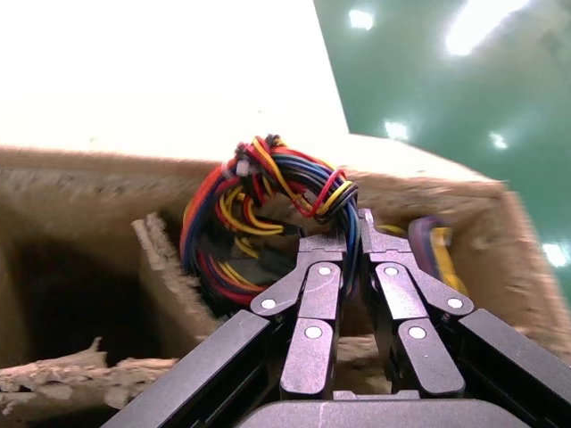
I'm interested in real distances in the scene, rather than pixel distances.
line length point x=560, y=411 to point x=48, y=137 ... 19.2cm.
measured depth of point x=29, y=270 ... 20.2cm.
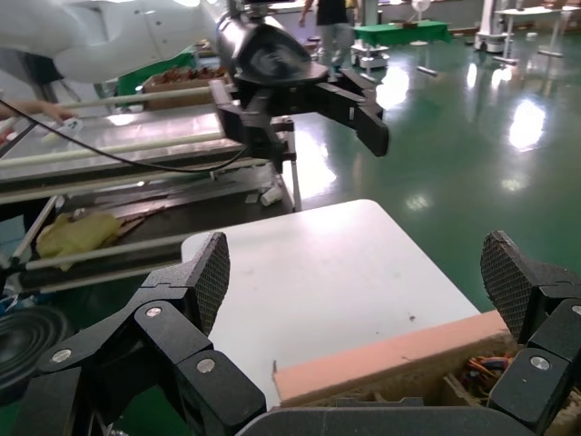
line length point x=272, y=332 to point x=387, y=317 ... 23.5cm.
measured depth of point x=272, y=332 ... 79.2cm.
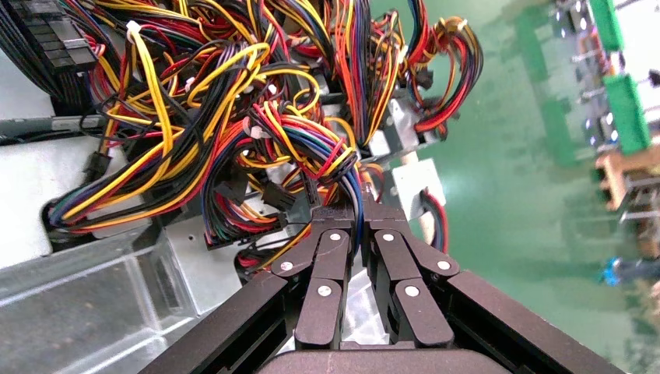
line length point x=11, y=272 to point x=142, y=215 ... 6.8cm.
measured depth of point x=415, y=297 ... 8.6cm.
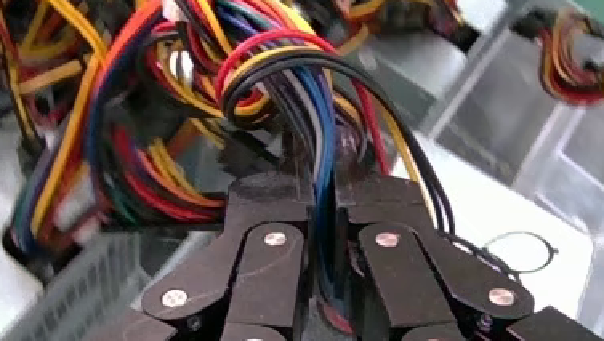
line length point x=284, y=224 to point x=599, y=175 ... 46.5cm.
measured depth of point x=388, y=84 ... 33.4cm.
